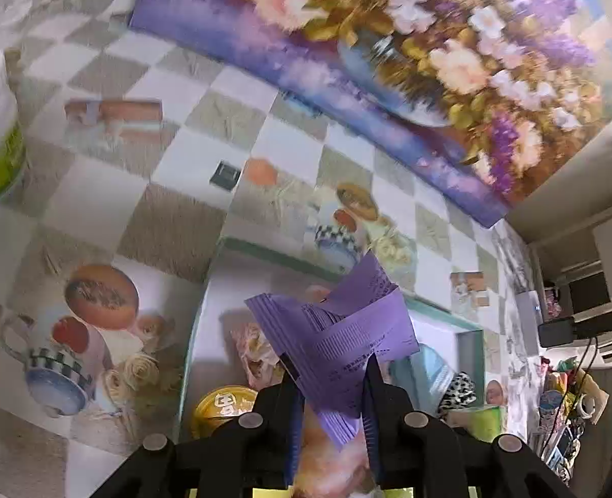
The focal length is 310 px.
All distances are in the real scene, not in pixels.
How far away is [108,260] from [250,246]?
0.098 meters

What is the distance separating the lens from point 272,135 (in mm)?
285

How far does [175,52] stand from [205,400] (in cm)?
33.0

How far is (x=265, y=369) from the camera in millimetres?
177

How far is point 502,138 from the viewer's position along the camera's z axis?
34.0 cm

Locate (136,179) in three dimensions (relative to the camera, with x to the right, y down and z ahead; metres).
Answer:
(-0.126, -0.054, 0.203)

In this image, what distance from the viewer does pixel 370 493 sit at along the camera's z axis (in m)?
0.194

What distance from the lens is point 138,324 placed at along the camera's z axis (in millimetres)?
171

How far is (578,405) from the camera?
1.410 ft

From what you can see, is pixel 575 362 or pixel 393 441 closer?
pixel 393 441

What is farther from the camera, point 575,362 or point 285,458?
point 575,362

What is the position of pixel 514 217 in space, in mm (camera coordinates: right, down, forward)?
(433, -77, 544)

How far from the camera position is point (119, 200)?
19.2 cm

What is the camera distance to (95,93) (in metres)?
0.206

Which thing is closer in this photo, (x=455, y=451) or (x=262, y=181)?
(x=455, y=451)

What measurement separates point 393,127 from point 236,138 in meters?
0.194

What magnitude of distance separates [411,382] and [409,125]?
290 millimetres

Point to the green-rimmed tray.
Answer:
[201,319]
